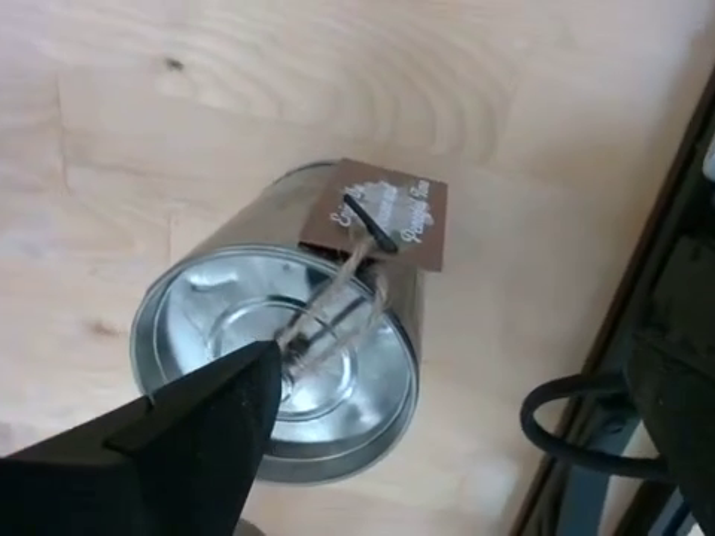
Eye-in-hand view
(1) How far off is the spot at x=102, y=289 from whoever took this picture, in millimeters? Format: JSON
Solution: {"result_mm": 231}
(2) Of the spot at x=389, y=480 and the spot at x=270, y=103, which has the smaller depth? Format: JSON
Solution: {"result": "spot at x=270, y=103"}
(3) Guess how far the spot at x=87, y=63 is from the lens. Measure in millimeters. Format: JSON
Solution: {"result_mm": 191}
